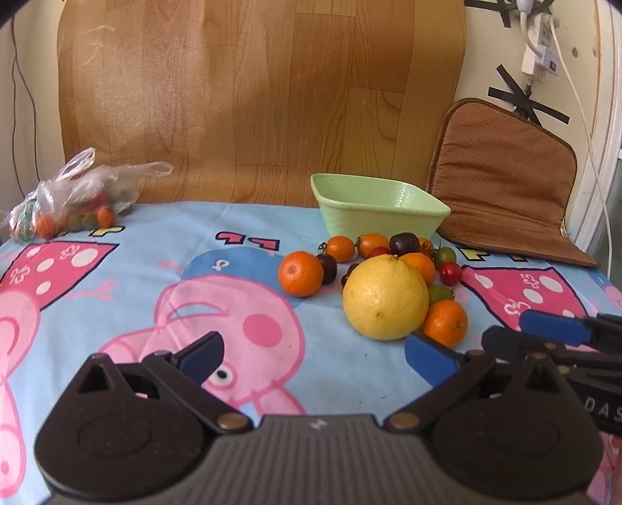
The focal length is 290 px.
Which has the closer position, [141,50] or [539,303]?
[539,303]

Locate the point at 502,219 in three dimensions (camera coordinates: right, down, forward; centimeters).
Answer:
(34.9, -9.0, 46.4)

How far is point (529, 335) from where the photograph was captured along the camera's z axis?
0.123 m

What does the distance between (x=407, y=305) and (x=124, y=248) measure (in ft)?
1.021

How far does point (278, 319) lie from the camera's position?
0.222 metres

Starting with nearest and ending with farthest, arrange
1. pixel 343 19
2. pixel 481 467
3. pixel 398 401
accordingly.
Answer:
pixel 481 467 → pixel 398 401 → pixel 343 19

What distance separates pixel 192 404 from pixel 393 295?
5.82 inches

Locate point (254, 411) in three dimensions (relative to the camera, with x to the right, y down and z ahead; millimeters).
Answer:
(-38, 85, 154)

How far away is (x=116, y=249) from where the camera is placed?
0.941 ft

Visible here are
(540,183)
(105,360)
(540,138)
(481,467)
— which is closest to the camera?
(481,467)

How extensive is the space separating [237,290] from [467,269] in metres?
0.252

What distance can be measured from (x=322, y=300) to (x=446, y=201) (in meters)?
0.347

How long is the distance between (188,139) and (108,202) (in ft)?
0.571

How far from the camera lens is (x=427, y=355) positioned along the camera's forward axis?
0.113 m

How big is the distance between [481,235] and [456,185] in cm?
11.8

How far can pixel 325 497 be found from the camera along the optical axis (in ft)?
0.126

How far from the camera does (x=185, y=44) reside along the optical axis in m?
0.322

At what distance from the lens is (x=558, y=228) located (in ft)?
1.561

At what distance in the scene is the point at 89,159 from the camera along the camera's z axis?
31.9cm

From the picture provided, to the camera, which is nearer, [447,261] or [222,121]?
[447,261]

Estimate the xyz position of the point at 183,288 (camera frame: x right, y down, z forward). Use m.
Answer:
(-0.121, 0.020, 0.241)

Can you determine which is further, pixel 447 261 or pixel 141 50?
pixel 141 50

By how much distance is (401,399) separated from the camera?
0.167m
